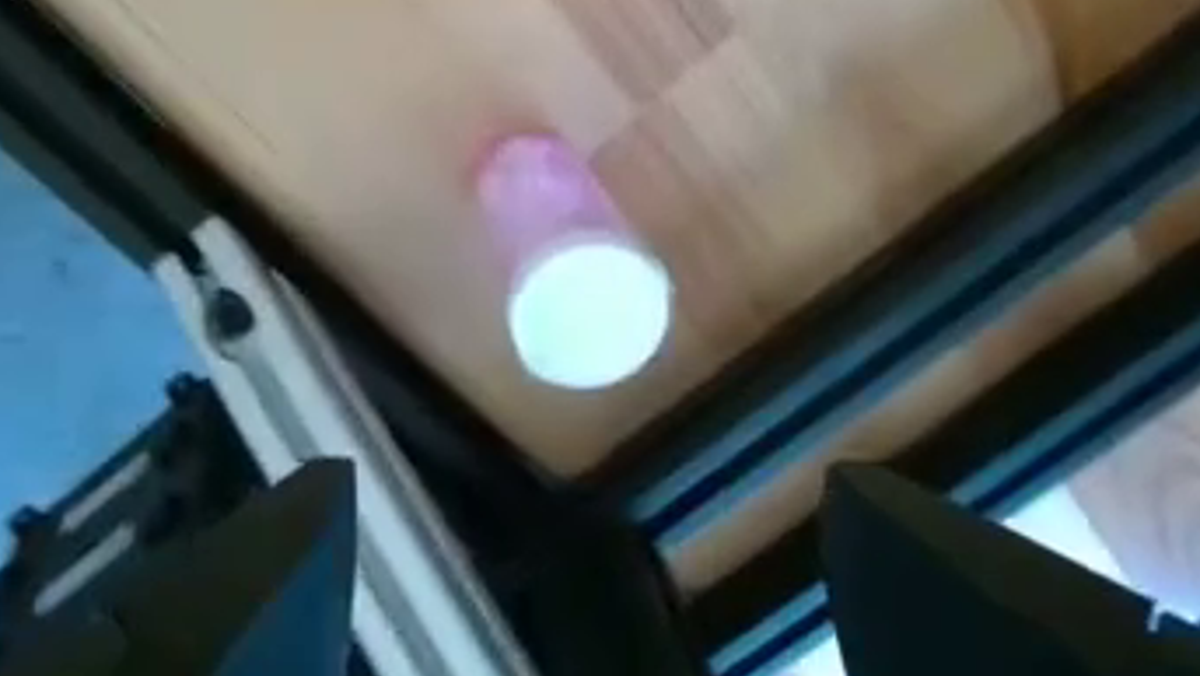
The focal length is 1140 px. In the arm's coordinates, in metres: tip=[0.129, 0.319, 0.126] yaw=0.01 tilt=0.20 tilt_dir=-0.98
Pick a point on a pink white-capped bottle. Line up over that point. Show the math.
Pink white-capped bottle: at (589, 285)
Spot straight below the gripper: (478, 61)
Gap right in the image ≈ 0.012 m
Gap up in the image ≈ -0.017 m
Image right, in the arm's axes = (cos(yaw), sin(yaw)) = (cos(0.01), sin(0.01)) = (1.000, 0.010)
Image up, in the arm's axes = (-sin(yaw), cos(yaw)) = (-0.010, 1.000)
Move = gap right × image right + gap up × image up = 0.012 × (1.000, 0.010) + (-0.017) × (-0.010, 1.000) = (0.012, -0.017) m
New position = tip + move = (0.129, 0.319) + (0.012, -0.017) = (0.141, 0.302) m
Distance to move = √(0.012² + (-0.017)²) = 0.021 m
Lined up before moving (within 0.02 m)? 0.021 ≥ 0.02, so no
